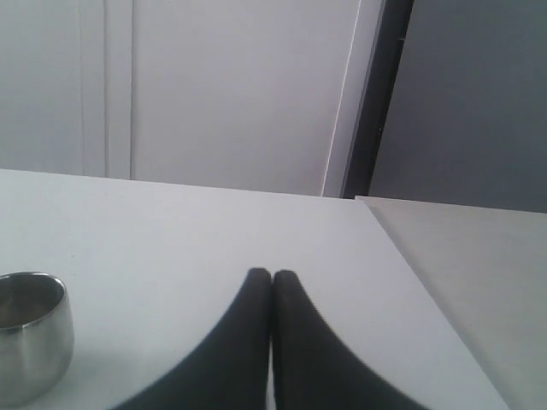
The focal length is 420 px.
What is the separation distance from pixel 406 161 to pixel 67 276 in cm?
76.1

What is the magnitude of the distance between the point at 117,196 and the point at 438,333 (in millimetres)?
516

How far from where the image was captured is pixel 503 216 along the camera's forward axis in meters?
0.800

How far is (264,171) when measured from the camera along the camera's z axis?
1.079 metres

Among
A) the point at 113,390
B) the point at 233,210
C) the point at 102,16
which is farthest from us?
the point at 102,16

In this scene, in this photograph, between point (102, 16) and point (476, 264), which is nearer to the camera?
point (476, 264)

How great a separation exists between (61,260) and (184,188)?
28.1 centimetres

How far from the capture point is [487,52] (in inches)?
34.47

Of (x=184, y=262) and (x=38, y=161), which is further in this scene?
(x=38, y=161)

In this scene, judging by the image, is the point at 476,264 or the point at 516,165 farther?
the point at 516,165

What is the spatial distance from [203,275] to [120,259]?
0.108 meters

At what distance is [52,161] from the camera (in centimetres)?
104.4

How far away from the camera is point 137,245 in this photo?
1.838 ft

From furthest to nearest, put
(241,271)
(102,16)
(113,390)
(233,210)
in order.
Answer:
(102,16) → (233,210) → (241,271) → (113,390)

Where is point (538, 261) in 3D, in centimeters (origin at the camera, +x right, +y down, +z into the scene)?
(40.3, 11.6, 64.5)

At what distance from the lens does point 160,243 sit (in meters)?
0.572

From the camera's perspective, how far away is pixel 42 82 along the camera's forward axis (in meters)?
0.971

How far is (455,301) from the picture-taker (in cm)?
52.4

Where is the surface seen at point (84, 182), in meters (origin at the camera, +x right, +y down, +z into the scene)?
(-0.326, -0.006, 0.732)

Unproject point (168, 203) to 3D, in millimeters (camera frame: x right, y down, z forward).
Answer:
(-171, 30, 691)

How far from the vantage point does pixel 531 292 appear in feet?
1.838

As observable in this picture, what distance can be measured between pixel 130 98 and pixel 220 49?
241 mm

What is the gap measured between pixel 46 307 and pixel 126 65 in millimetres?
732
